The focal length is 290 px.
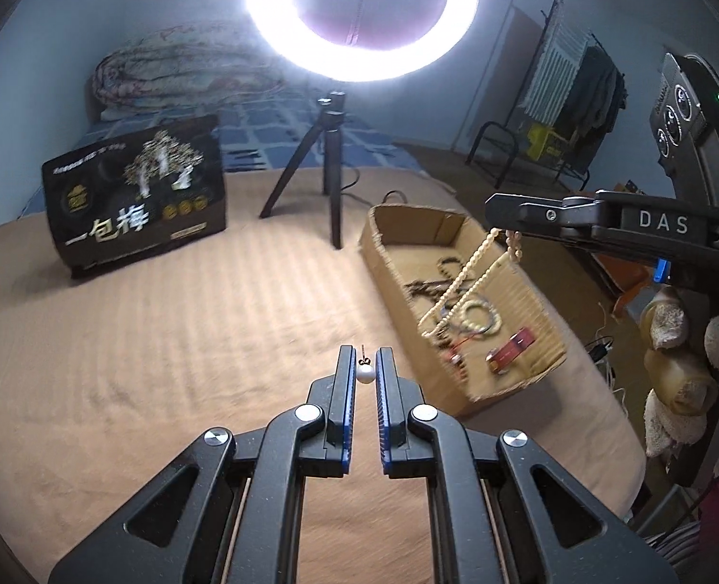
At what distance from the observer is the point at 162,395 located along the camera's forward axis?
0.667 ft

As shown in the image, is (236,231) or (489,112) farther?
(489,112)

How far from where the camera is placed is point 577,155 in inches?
69.00

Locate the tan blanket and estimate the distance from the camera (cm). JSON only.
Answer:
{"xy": [171, 338], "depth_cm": 24.2}

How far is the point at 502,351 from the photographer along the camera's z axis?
266mm

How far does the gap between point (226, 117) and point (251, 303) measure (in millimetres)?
718

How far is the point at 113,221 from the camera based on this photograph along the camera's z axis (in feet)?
0.772

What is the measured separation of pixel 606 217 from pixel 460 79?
2097mm

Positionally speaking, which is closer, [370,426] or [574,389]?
[370,426]

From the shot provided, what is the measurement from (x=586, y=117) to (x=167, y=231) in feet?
7.955

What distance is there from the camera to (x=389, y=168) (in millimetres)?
615

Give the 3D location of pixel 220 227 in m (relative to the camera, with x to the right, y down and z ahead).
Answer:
(-0.183, -0.084, 0.351)

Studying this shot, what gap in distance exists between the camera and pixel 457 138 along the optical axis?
1.919 meters

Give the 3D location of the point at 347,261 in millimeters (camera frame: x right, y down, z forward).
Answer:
(-16, -39, 376)

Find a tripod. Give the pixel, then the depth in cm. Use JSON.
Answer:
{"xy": [331, 166], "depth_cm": 34.4}

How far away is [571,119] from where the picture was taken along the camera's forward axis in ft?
4.846

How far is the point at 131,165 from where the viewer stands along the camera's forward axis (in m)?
0.228

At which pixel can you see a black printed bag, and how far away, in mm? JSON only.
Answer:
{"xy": [137, 213], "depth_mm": 255}

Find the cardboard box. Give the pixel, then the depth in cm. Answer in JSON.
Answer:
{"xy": [534, 362], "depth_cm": 30.8}

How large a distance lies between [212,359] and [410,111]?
191.8 centimetres

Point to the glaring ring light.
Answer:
[362, 27]
